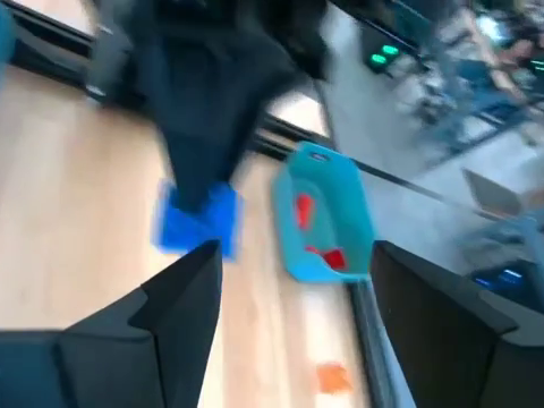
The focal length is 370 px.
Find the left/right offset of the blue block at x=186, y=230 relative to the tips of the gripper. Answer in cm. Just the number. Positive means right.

-4.1

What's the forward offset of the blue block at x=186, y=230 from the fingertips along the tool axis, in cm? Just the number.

4.8

